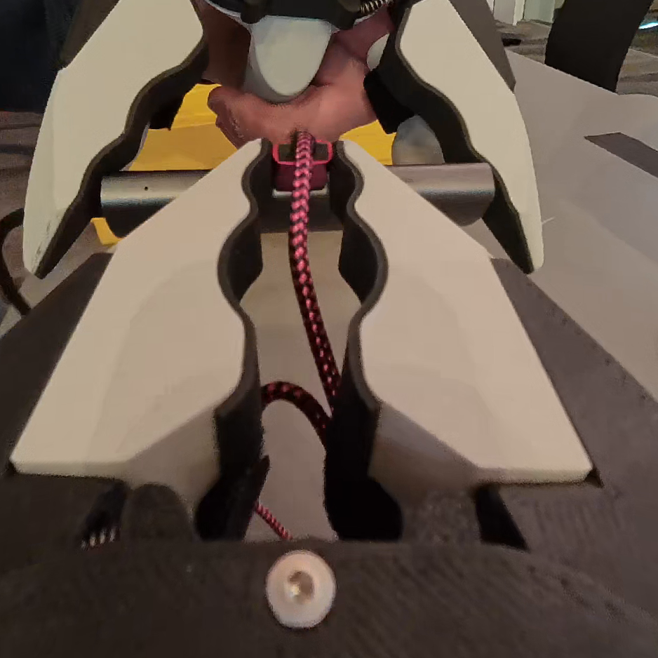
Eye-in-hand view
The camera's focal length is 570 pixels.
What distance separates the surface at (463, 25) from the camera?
approx. 16.5 centimeters

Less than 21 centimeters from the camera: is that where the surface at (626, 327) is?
no

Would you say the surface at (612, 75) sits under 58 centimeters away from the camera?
no

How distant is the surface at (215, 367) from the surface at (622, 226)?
approx. 48.1 centimeters

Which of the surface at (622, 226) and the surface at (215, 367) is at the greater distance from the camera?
the surface at (622, 226)

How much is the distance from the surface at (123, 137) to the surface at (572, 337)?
approx. 11.8 centimeters

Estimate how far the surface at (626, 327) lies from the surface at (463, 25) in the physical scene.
approx. 26.7 centimeters

